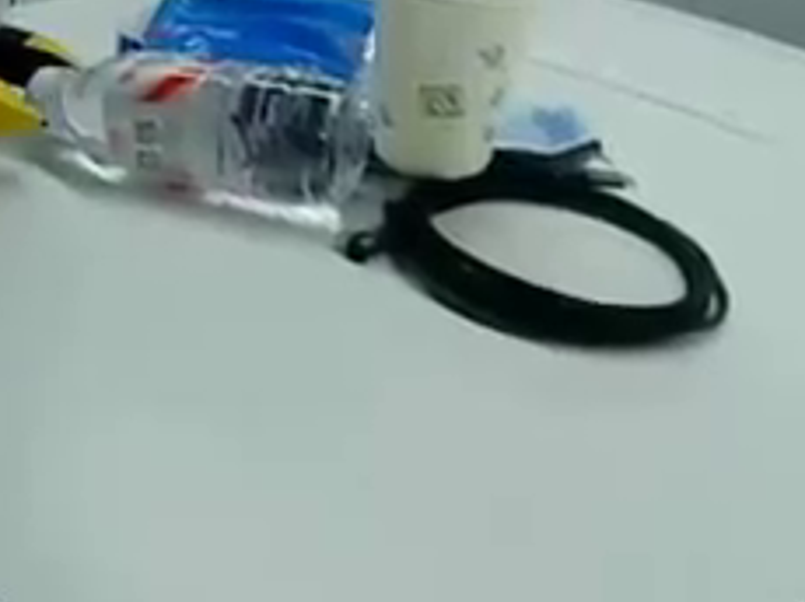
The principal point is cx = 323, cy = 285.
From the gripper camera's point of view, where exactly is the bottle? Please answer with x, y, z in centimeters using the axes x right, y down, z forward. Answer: [-8.7, -7.3, 29.9]
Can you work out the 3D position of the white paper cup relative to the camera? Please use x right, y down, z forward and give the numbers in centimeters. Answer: [2.5, -10.6, 26.7]
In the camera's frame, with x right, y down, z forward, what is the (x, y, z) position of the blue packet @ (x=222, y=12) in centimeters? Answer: [-8.5, -15.1, 37.6]
